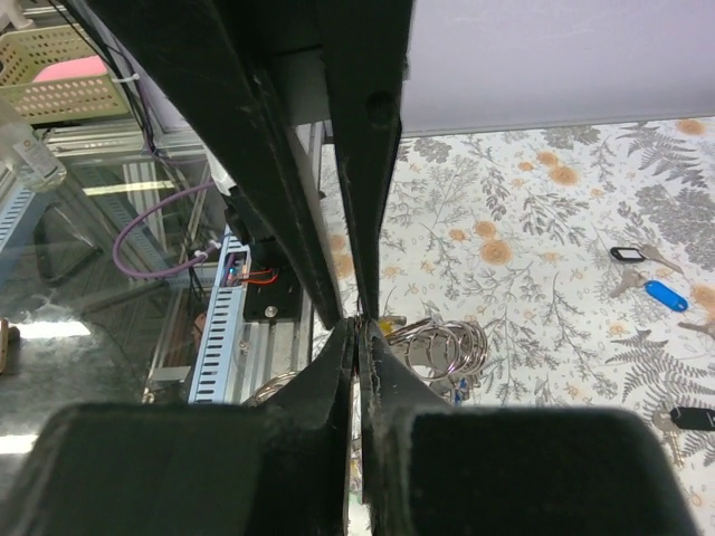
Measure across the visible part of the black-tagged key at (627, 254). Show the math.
Actual span ≈ 3.9 cm
Endpoints: (611, 254), (642, 254)
Span in the image = 642 − 611 = 31 px
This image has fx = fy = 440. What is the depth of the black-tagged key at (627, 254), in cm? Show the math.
Depth = focal length × actual span / span in the image = 440 × 3.9 / 31 = 55.4 cm
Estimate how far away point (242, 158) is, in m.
0.113
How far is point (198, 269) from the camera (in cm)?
58.7
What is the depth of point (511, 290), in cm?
52.8
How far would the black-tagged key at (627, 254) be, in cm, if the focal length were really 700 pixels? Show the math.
Depth = focal length × actual span / span in the image = 700 × 3.9 / 31 = 88.1 cm
